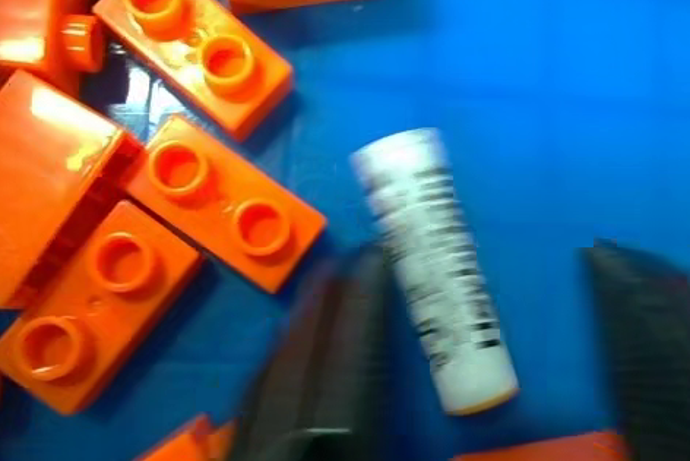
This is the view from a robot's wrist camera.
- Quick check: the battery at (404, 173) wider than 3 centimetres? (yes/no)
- No.
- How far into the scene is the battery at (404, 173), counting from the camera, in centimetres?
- 10.2 centimetres.
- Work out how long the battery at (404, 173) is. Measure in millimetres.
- 50 millimetres.
